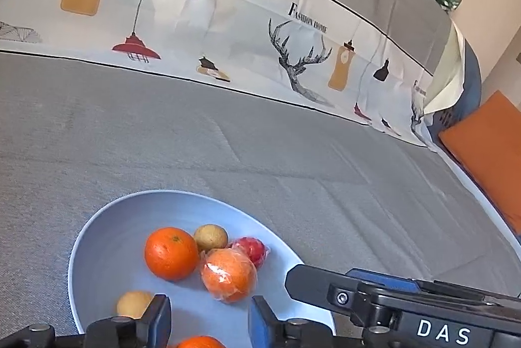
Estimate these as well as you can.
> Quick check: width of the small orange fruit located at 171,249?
1.5 in
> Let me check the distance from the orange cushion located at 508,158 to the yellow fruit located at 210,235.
56.5 in
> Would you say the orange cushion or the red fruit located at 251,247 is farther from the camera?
the orange cushion
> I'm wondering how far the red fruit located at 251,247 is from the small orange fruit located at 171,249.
2.8 in
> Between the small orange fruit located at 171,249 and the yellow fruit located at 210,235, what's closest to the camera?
the small orange fruit
